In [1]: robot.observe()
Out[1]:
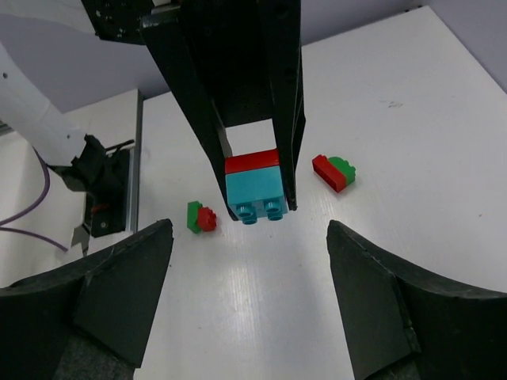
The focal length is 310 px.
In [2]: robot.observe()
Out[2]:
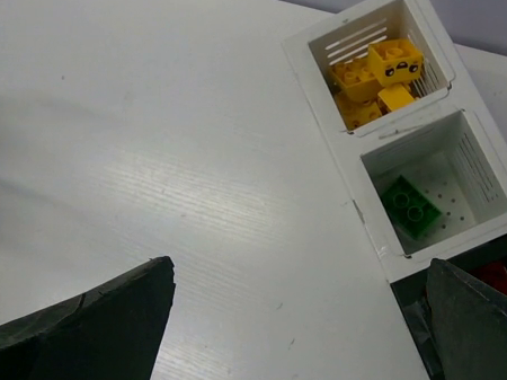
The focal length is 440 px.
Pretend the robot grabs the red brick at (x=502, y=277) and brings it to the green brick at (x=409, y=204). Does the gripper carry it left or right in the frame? left
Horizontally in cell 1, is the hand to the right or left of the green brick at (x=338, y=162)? left
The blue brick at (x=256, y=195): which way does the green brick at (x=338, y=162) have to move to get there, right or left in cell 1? left
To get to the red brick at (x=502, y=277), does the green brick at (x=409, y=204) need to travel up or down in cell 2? down
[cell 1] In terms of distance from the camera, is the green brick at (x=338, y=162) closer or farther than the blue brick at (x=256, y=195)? farther
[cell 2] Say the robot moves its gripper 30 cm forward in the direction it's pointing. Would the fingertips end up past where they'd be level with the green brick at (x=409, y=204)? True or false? true
